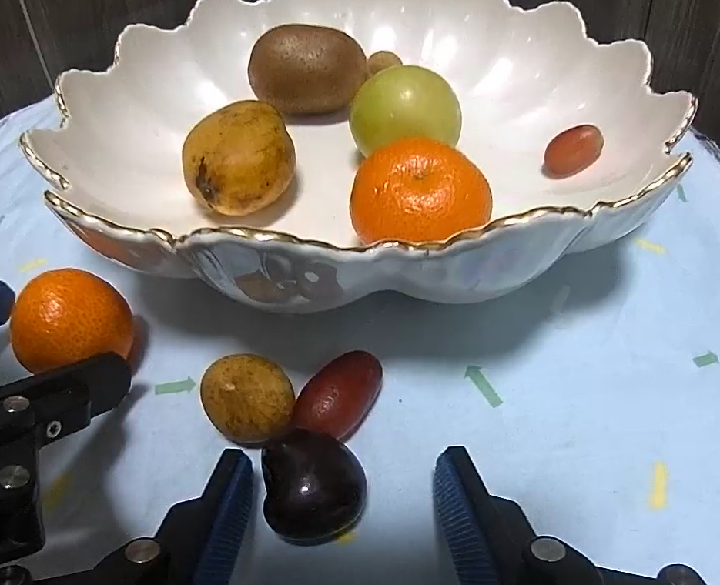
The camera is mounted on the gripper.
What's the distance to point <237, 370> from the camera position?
12.5 centimetres.

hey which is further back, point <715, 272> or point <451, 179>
Probably point <715, 272>.

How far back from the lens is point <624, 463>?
12.0 centimetres or so.

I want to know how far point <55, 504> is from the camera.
It's about 11.8 centimetres away.

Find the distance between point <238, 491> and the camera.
Depth: 10.2 centimetres.

